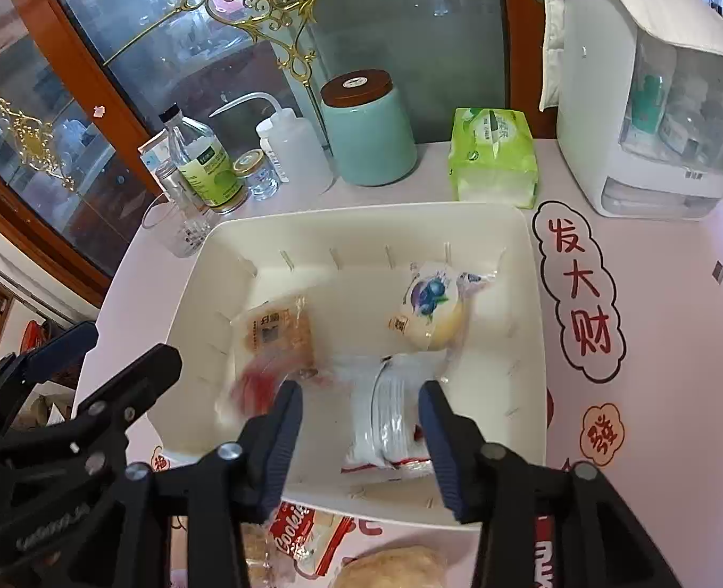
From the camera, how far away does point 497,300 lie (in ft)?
0.98

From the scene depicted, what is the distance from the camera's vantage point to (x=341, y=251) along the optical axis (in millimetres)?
340

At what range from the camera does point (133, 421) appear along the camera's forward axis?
9.2 centimetres

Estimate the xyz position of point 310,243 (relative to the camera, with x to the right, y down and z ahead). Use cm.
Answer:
(-5.3, -5.3, 33.8)

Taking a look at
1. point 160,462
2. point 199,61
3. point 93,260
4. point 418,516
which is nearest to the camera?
point 418,516

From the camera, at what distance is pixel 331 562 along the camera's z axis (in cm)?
21.4

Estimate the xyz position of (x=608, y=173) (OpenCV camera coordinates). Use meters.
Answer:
(0.257, -0.128, 0.249)

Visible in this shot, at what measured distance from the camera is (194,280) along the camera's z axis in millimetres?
303

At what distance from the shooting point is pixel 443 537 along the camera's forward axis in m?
0.21

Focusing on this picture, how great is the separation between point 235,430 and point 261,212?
1.021 ft

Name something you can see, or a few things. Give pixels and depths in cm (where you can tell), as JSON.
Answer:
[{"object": "cookie pack", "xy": [300, 534], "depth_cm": 22.0}, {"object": "white bin", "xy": [529, 236]}, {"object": "white bag", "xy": [388, 417], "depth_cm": 22.1}, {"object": "orange snack pack", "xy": [279, 334], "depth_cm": 28.9}, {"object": "blueberry pastry pack", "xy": [431, 305], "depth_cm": 27.2}]

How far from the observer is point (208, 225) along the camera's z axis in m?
0.47

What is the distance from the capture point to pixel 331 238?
1.072ft

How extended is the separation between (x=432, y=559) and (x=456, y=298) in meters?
0.22

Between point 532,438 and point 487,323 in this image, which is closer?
point 532,438

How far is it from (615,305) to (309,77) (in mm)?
486

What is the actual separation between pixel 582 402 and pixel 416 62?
46.1 cm

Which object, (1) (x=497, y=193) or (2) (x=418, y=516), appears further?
(1) (x=497, y=193)
